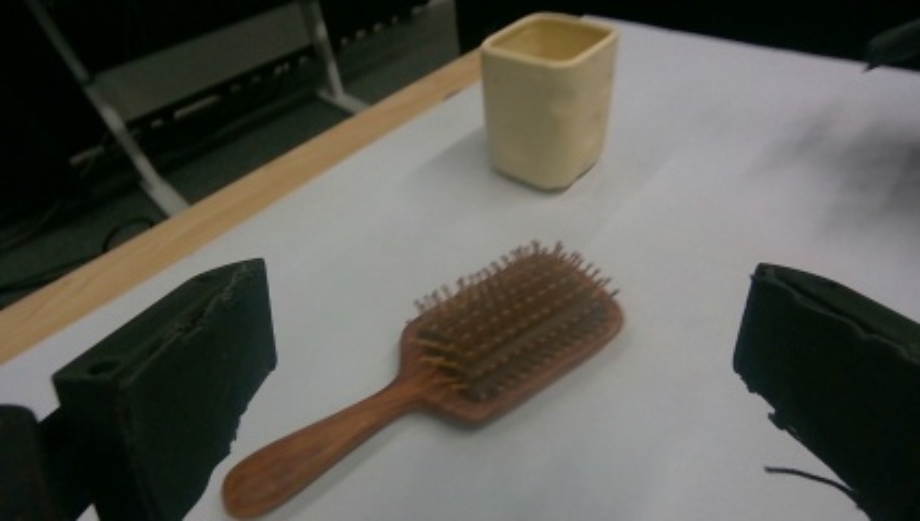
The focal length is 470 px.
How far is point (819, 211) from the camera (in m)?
0.351
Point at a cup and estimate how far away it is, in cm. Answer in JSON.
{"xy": [569, 81], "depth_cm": 32.2}
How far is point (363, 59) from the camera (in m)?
2.239
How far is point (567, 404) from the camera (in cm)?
26.2
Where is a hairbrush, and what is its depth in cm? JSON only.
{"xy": [506, 331], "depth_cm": 26.7}
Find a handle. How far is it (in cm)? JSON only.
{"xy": [285, 465], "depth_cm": 23.4}
